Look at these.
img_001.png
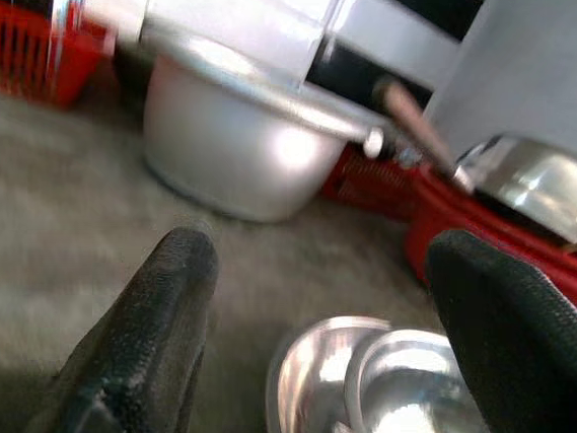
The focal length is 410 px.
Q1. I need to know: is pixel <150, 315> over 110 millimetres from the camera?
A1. No

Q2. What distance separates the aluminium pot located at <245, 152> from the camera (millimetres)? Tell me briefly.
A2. About 337 millimetres.

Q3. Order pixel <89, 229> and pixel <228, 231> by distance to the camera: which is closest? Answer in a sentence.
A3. Pixel <89, 229> is nearer.

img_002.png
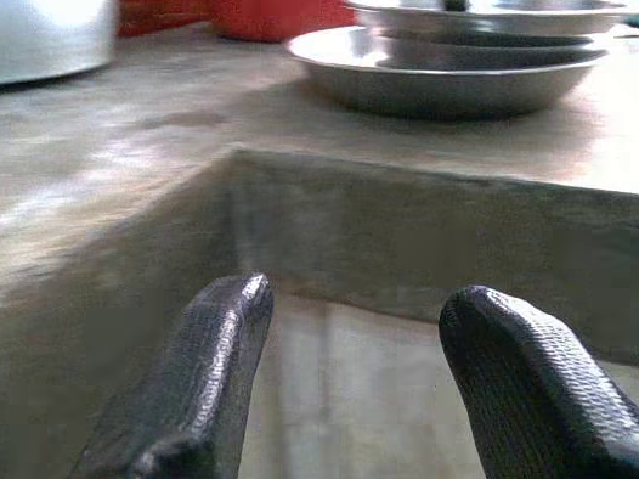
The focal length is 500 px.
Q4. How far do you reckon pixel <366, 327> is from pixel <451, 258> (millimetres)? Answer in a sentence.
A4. That's roughly 72 millimetres.

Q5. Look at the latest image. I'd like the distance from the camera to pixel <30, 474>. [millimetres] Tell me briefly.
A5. Around 142 millimetres.

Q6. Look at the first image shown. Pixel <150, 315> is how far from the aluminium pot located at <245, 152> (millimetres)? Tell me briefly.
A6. About 283 millimetres apart.

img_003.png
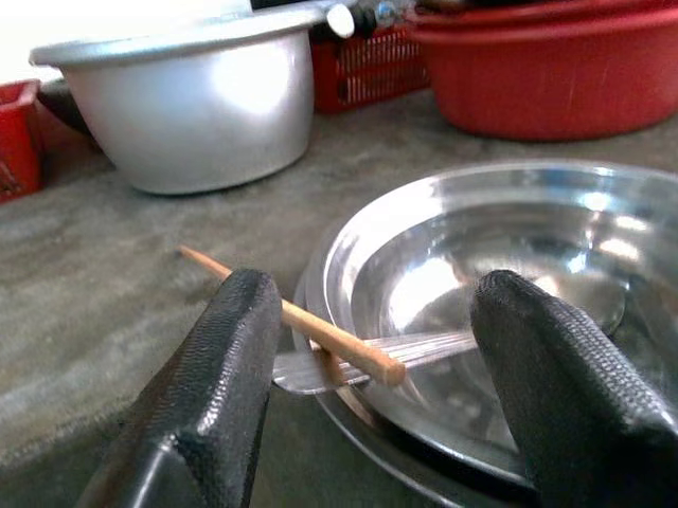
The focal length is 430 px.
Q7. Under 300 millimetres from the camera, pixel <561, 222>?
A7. Yes

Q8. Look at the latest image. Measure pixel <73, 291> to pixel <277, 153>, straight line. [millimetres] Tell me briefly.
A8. approx 185 millimetres

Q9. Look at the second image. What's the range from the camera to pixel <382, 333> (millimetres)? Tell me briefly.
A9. About 261 millimetres.

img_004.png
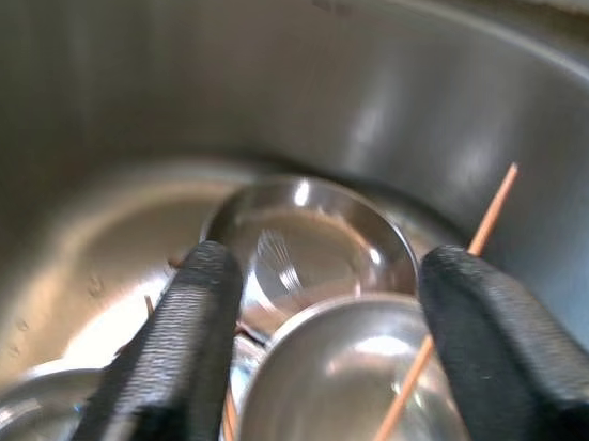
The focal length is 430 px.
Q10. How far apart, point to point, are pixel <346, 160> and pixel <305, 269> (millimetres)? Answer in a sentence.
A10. It comes to 117 millimetres.

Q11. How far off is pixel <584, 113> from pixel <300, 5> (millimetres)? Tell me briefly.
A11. About 213 millimetres apart.

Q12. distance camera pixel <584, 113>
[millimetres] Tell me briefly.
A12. 294 millimetres or so.

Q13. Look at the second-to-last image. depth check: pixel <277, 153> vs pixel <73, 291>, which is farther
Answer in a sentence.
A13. Pixel <277, 153> is deeper.

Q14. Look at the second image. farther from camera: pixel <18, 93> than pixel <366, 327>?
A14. Yes

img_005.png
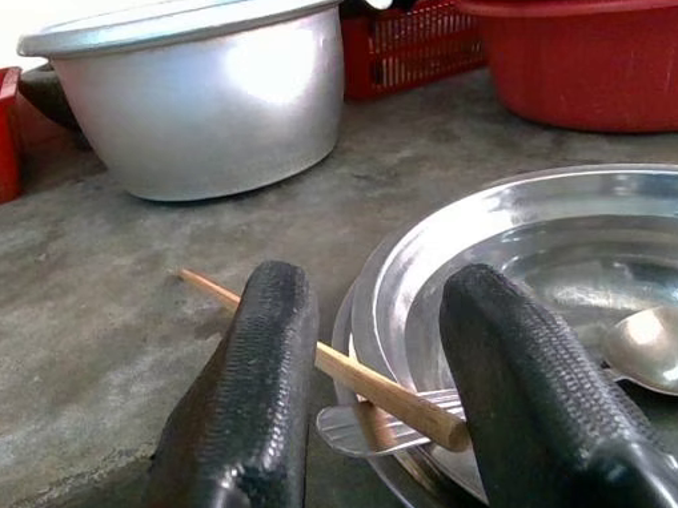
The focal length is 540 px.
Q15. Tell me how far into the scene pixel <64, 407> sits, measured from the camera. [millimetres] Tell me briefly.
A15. Approximately 213 millimetres.

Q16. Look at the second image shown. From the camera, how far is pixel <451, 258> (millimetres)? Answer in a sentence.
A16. I'd say 208 millimetres.

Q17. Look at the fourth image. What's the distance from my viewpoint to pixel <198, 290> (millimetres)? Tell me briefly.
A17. Around 74 millimetres.

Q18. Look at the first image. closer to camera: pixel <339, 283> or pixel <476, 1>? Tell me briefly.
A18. Pixel <339, 283>, it seems.

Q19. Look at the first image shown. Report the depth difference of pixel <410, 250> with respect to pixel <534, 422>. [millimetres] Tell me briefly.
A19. Around 382 millimetres deeper.

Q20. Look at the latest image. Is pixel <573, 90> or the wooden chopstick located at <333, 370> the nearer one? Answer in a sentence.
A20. I'd say the wooden chopstick located at <333, 370>.

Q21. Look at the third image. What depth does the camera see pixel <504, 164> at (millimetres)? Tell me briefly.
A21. 196 millimetres or so.

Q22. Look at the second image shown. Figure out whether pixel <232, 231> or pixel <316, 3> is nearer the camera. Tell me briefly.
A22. Pixel <232, 231>.

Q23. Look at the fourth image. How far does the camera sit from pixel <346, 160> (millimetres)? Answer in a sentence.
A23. It's 410 millimetres away.

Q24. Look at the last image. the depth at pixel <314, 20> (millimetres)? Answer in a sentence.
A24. I'd say 326 millimetres.

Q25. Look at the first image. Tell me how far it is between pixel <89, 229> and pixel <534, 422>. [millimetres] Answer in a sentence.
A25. My estimate is 268 millimetres.

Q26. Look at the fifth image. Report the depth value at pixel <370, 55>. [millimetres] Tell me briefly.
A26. Estimated at 500 millimetres.

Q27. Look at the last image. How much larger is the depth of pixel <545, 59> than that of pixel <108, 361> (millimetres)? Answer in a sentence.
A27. It's 108 millimetres farther away.

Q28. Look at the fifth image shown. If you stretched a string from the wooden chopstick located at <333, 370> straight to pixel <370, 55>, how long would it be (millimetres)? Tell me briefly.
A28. About 418 millimetres.

